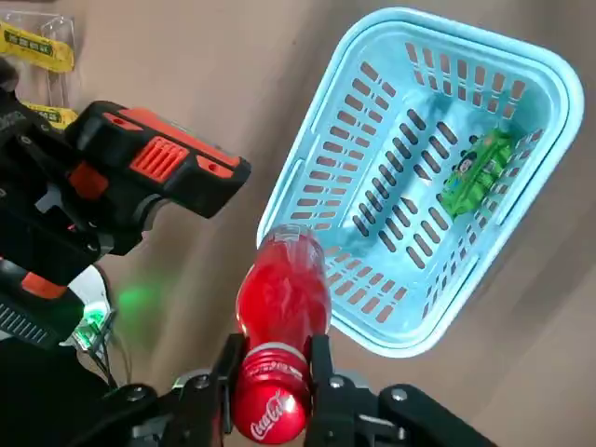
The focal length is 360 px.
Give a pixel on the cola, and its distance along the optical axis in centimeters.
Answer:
[281,299], 16.0 centimeters

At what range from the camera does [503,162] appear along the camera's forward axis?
0.437 meters

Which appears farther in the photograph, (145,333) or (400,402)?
(145,333)

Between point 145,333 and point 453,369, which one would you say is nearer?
point 453,369

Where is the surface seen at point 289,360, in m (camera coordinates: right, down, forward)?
(-0.003, 0.046, 0.121)

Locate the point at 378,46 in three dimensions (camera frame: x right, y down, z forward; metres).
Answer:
(0.084, -0.190, 0.381)

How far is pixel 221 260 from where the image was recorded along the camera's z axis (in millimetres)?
701

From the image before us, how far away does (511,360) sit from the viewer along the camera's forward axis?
0.484 metres

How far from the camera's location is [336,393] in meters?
0.102

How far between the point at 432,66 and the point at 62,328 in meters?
0.429

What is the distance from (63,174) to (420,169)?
43.8 centimetres

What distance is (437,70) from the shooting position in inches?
16.10

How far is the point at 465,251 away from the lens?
375mm

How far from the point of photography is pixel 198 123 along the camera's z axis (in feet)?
2.293

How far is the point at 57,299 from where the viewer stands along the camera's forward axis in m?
0.233

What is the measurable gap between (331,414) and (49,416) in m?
0.993

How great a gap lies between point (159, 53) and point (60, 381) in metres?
0.786

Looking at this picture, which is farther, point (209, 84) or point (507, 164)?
point (209, 84)
